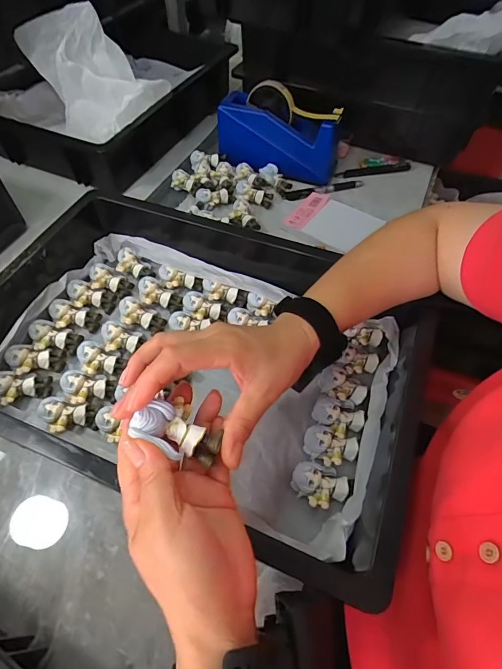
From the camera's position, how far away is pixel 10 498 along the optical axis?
36.3 centimetres

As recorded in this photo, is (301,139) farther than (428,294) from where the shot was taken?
Yes

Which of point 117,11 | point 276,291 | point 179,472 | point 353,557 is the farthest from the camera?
point 117,11

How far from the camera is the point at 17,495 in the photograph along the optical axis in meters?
0.36

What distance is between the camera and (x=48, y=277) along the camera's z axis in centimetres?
49.8

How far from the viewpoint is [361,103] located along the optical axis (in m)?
0.55

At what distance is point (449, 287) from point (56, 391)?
42.5cm

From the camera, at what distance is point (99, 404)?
40.2 centimetres

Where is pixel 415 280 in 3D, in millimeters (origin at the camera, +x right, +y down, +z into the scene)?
(147, -48, 336)

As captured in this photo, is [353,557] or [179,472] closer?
[179,472]

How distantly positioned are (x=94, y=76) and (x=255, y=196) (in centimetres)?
30.7

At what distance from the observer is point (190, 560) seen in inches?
7.67

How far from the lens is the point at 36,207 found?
0.66 meters

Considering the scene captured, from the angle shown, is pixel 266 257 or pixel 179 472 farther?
pixel 266 257

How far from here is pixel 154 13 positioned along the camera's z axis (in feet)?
2.27

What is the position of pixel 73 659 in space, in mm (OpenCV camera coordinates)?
(-139, 255, 295)

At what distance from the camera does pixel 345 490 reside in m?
0.34

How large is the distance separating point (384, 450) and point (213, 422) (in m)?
0.18

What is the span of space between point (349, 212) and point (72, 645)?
1.870ft

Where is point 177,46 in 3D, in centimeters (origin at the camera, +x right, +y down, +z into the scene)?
(-14.0, -54.7, 71.3)

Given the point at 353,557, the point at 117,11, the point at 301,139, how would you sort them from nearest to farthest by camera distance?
the point at 353,557 → the point at 301,139 → the point at 117,11

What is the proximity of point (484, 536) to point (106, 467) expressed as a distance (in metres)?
0.26

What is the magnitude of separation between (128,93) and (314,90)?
285 mm
